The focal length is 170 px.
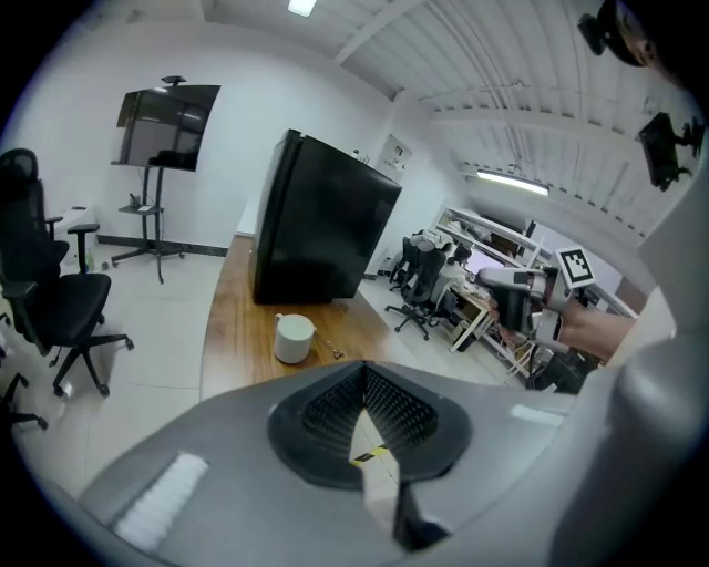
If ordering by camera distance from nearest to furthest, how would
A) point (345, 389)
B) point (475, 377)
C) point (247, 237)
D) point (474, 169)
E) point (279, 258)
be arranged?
point (345, 389), point (279, 258), point (247, 237), point (475, 377), point (474, 169)

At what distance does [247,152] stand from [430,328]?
3152 millimetres

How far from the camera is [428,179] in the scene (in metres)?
2.513

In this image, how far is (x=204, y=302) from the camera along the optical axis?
114.2 cm

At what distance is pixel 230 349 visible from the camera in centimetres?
32.1

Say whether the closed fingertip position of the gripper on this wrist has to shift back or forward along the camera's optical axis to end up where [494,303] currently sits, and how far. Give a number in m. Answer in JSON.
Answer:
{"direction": "forward", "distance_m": 0.123}

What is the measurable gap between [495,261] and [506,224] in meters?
2.511

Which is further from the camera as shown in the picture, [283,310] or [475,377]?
[475,377]

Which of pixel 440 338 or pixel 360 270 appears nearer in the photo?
pixel 360 270

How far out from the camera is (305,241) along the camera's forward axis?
45.4 cm

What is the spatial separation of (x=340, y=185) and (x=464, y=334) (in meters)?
2.160

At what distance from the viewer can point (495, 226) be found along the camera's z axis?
2.572 metres

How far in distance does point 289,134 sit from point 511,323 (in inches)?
22.44

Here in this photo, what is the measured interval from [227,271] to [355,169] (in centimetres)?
57.0

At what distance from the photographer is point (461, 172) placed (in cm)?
279.8

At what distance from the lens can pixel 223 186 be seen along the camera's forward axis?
1.376 metres

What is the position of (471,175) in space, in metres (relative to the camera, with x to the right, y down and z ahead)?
(2.411, -2.238, 2.790)

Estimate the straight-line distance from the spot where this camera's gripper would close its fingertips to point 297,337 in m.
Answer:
0.267

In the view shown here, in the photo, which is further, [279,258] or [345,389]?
[279,258]

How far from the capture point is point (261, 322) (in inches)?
16.96

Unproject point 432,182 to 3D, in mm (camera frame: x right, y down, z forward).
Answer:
(1341, -1767, 2585)

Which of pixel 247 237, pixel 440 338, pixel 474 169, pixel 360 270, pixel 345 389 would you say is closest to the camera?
pixel 345 389

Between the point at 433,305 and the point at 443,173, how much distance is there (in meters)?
2.570

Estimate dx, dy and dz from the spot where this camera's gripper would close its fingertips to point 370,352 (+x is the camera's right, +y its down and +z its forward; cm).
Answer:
(3.3, 16.9, 38.5)

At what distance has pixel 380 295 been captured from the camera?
102.42 inches

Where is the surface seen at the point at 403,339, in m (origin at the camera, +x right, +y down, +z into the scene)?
(0.538, 0.677, 1.839)

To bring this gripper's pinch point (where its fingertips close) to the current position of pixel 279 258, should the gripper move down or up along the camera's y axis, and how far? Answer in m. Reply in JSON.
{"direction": "up", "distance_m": 0.117}
